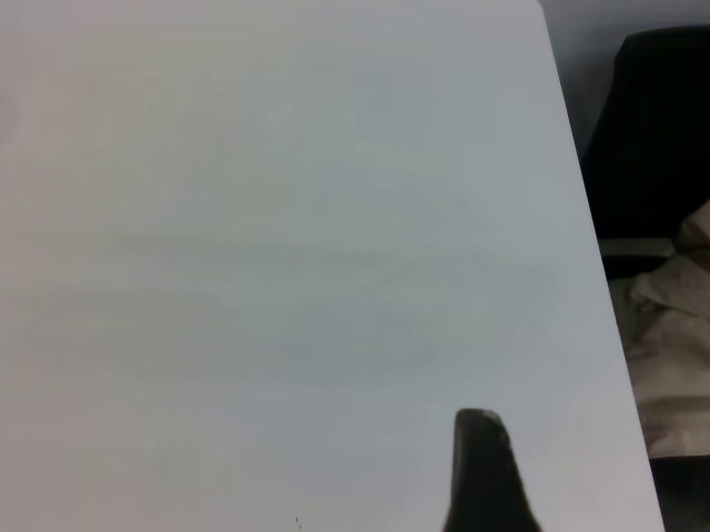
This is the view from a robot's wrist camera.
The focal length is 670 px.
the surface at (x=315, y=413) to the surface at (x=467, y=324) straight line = 131 mm
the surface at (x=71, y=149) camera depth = 528 mm
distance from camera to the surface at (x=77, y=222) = 495 mm
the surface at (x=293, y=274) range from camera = 495 mm
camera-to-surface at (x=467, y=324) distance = 492 mm
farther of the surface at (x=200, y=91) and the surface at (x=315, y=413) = the surface at (x=200, y=91)
